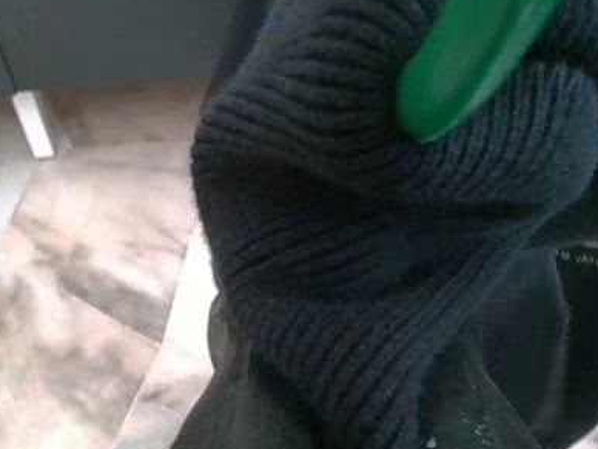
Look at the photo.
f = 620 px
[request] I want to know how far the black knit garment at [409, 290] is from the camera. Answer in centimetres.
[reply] 6.3 centimeters.
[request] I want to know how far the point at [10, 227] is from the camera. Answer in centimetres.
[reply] 100.9 centimeters.
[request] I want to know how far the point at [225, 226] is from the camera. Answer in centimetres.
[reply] 6.8 centimeters.
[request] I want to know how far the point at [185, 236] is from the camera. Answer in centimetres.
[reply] 102.9 centimeters.
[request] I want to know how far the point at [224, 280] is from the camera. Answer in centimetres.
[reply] 6.9 centimeters.
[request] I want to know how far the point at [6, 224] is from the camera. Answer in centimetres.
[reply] 101.4 centimeters.
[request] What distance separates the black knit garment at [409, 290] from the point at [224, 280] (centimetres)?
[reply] 2.1 centimeters.
